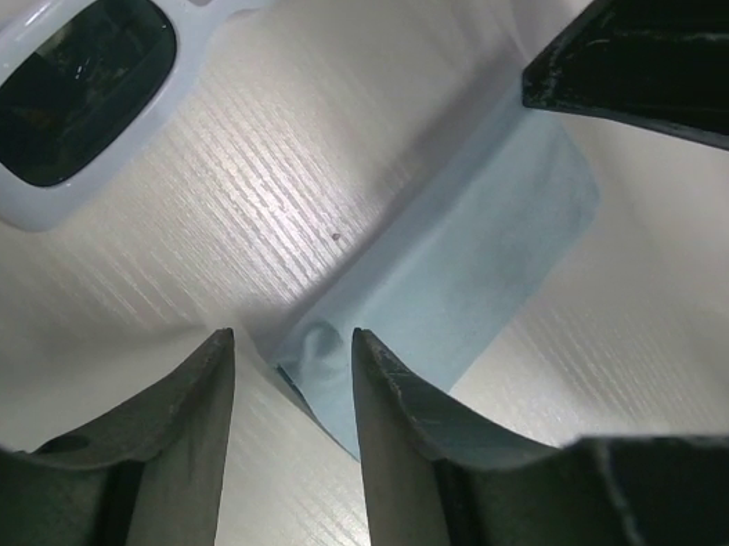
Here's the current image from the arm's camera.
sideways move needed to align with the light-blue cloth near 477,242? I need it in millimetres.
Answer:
65 to the right
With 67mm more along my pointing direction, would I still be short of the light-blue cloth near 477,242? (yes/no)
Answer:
No.
